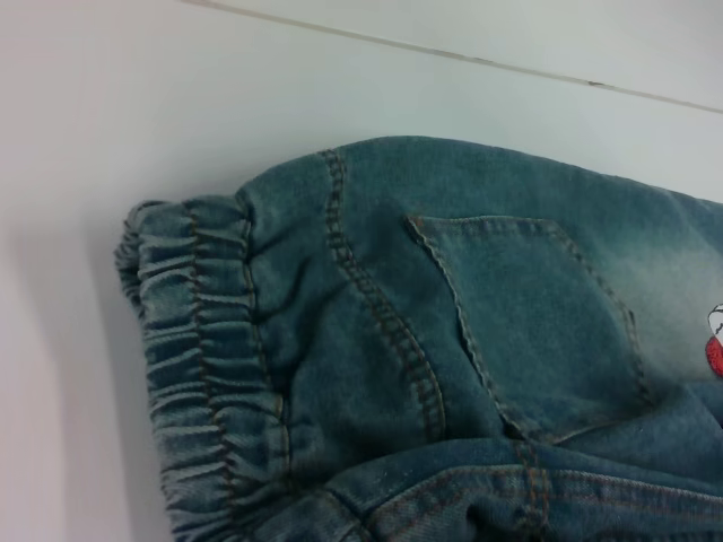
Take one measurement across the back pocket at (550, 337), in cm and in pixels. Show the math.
Real span ≈ 11.0 cm
Opposite edges: (496, 217), (592, 428)
Apparent span = √((592 − 496)² + (428 − 217)²) = 232 px
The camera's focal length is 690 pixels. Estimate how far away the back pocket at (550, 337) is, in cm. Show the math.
Depth = focal length × real span ÷ apparent span = 690 × 11.0 ÷ 232 = 32.7 cm
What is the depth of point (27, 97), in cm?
25.7
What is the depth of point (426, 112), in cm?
37.3
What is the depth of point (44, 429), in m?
0.210
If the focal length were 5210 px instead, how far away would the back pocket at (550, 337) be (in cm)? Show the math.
Depth = focal length × real span ÷ apparent span = 5210 × 11.0 ÷ 232 = 247.0 cm
